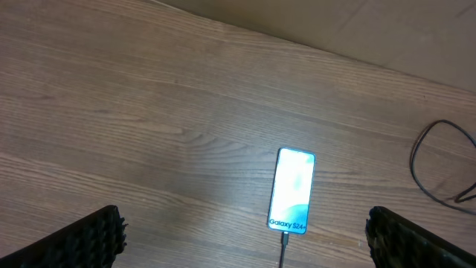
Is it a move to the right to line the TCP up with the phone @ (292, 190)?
Yes.
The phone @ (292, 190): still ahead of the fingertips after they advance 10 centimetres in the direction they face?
Yes.
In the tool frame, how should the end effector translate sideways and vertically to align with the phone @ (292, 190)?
10.6 centimetres right and 23.5 centimetres down.
